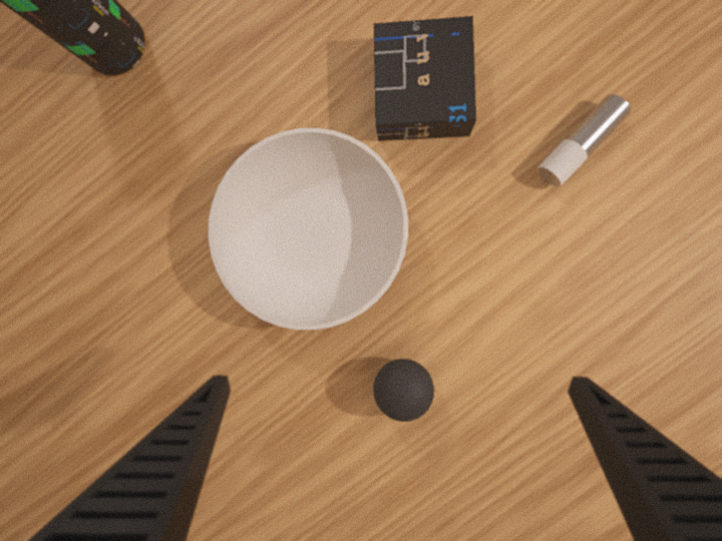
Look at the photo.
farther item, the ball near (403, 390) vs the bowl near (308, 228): the bowl
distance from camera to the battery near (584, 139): 12.2 in
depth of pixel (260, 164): 13.0 in
